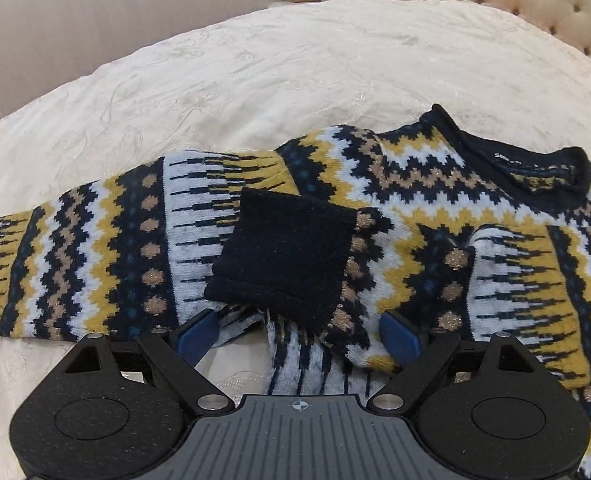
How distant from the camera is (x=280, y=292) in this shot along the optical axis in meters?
0.130

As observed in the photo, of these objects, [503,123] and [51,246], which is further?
[503,123]

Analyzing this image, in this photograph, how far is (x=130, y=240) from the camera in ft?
0.521

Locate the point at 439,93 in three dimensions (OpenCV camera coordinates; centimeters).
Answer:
(15.5, -16.1, 27.1)

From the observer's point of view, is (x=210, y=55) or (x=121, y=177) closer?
(x=121, y=177)

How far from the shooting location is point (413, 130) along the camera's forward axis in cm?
22.2

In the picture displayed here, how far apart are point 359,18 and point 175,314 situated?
0.591m

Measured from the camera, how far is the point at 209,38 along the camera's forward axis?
390 mm

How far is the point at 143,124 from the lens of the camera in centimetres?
24.5

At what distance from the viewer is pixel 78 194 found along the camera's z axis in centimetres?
18.3

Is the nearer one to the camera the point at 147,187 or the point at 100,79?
the point at 147,187

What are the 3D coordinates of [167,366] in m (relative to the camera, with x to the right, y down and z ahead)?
(-0.036, 0.035, 0.074)

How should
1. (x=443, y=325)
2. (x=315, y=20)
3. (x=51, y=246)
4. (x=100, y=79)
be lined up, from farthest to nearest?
(x=315, y=20), (x=100, y=79), (x=51, y=246), (x=443, y=325)

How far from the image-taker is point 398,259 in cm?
12.9

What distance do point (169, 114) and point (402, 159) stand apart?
211 mm

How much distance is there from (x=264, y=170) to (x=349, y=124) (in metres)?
0.090

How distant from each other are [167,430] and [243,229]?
10.9 centimetres

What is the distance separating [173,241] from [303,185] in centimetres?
8.6

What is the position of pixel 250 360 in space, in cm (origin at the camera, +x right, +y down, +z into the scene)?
(-2.0, 5.3, 12.4)

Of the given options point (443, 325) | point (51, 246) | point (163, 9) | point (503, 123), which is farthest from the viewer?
point (163, 9)

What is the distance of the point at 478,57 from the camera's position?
370 millimetres

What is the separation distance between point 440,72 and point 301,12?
33.8 cm

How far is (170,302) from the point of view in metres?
0.138
